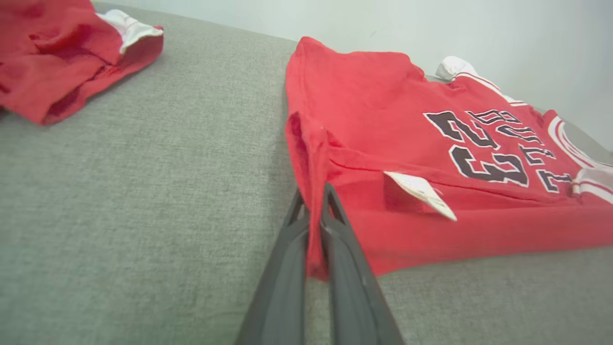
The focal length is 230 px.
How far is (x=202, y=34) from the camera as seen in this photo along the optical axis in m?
0.249

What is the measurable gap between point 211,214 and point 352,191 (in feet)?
0.261

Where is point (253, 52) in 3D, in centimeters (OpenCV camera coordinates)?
(-5.9, -13.7, 24.2)

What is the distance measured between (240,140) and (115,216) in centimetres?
7.8

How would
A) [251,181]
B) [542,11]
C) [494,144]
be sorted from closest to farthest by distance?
[251,181] → [494,144] → [542,11]

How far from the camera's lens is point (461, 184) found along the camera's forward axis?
0.170 m

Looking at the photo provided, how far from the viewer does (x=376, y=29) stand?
501mm

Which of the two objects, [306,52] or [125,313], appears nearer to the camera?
[125,313]

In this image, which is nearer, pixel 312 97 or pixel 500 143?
pixel 312 97

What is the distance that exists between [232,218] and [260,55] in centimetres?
19.9

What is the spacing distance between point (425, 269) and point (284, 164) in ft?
0.338

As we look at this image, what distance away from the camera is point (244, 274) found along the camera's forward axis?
0.103 m

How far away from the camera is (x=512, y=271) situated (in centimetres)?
14.4

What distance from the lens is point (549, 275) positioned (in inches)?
5.92

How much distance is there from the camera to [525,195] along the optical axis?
0.181 metres

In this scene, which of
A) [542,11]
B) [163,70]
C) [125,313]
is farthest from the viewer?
[542,11]

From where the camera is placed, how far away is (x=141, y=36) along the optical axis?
15.1 cm

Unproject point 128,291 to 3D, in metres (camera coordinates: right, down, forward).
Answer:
(-0.073, 0.044, 0.089)

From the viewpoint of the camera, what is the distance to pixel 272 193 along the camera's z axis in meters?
0.131

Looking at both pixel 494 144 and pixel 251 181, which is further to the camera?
pixel 494 144

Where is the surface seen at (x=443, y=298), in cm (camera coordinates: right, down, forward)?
(7.1, 6.2, 12.1)

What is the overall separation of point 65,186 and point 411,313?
17.9cm

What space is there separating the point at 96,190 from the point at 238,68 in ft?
0.504
